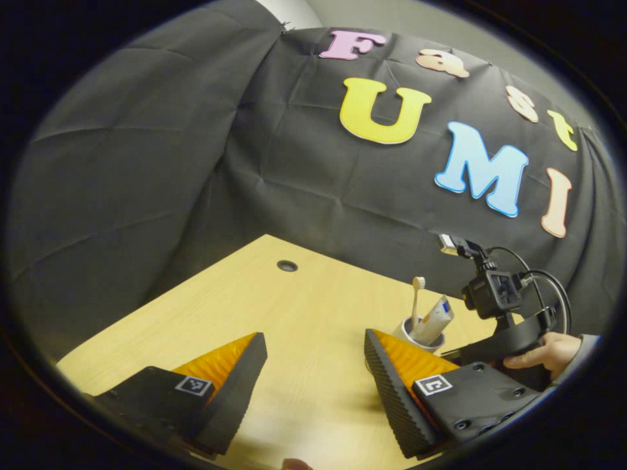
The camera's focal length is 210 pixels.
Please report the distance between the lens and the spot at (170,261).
827 millimeters
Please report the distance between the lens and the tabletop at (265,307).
413 millimeters
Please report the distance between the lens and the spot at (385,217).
762 millimeters
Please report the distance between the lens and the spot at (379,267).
795 millimeters
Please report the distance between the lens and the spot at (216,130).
779 millimeters
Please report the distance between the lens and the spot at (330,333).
385 millimeters
